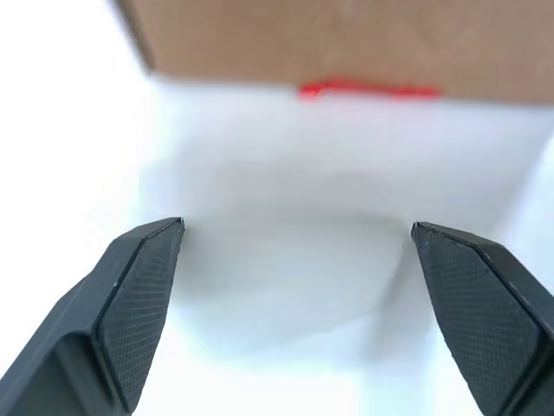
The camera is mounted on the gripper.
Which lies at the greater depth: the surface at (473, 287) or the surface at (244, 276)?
The surface at (244, 276)

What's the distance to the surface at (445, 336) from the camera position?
Roughly 8 cm

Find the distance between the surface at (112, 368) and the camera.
Roughly 6 cm

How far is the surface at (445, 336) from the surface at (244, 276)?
Roughly 5 cm

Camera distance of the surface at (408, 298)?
Roughly 10 cm

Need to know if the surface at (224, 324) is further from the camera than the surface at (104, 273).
Yes

